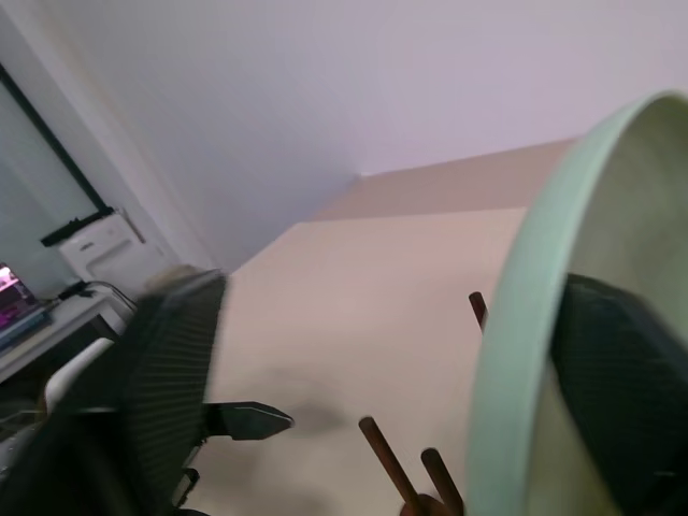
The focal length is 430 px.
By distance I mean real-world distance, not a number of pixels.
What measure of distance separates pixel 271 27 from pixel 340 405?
0.75 metres

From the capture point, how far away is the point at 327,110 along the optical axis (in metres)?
0.87

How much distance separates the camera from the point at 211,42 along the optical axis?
94.2 cm

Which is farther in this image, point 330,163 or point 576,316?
point 330,163

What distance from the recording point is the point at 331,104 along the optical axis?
85.3 centimetres

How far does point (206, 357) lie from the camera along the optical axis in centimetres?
8.5

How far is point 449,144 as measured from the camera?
0.75m

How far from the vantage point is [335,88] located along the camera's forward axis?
823 mm

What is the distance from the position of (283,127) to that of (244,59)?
6.38 inches

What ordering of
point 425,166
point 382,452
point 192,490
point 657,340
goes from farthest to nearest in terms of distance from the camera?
point 425,166, point 192,490, point 382,452, point 657,340

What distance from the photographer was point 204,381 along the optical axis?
85 mm

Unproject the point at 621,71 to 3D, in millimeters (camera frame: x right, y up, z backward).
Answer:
(362, 237, -534)

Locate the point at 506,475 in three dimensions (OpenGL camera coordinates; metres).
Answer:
(0.031, -0.040, -0.078)

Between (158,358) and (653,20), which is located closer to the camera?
(158,358)

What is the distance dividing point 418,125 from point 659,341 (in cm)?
75.2

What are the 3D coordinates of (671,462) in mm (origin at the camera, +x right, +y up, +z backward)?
(50, -31, -63)

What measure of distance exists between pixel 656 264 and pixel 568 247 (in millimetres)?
100

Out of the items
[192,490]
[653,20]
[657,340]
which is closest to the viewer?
[657,340]

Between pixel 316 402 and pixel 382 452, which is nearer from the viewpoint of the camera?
pixel 382 452

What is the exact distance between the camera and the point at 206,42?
0.95 metres

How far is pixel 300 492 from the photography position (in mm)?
302

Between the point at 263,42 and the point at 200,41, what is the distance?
0.661 ft
